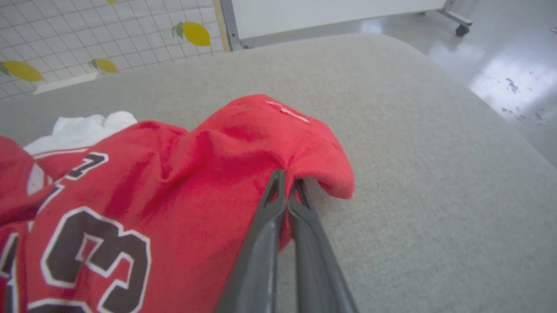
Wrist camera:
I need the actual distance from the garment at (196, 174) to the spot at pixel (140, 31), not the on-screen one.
Estimated: 0.797 meters.
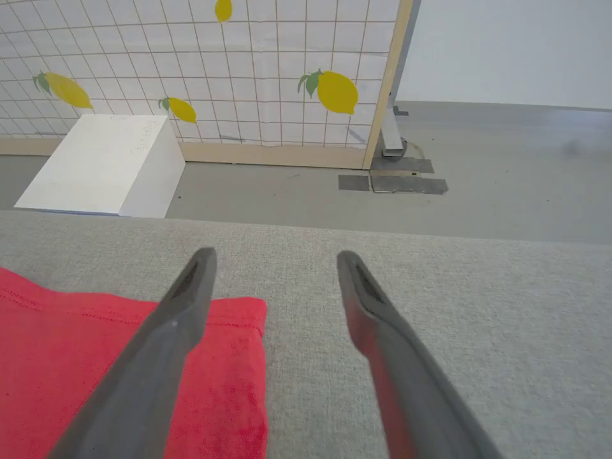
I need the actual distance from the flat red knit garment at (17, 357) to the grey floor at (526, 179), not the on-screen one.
Estimated: 0.986 meters.
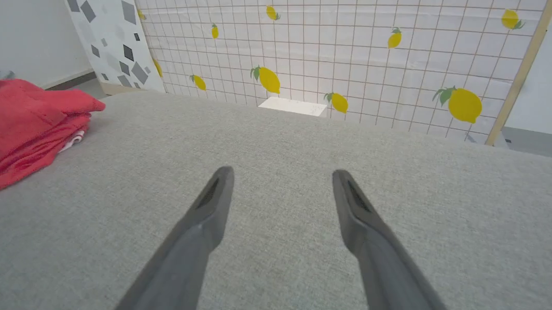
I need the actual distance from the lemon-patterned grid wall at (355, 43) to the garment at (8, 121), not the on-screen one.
Estimated: 0.740 meters.
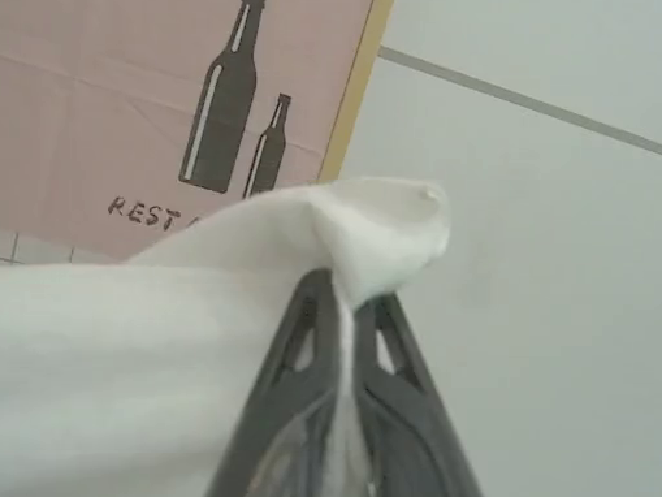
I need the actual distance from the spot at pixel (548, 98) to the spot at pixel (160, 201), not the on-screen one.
Estimated: 0.519 meters.
